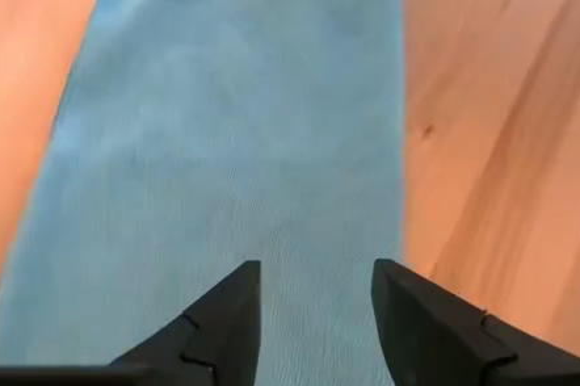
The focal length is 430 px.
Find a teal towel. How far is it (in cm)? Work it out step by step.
Position in the image: (221, 164)
Endpoints: (29, 199), (400, 206)
Apparent size = √((400 − 29)² + (206 − 199)²) = 371 px
Actual size ≈ 19.8 cm
Distance = focal length × actual size / apparent size = 430 × 19.8 / 371 = 22.9 cm
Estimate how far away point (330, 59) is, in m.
0.235
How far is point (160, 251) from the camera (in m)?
0.208
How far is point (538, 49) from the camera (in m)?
0.213
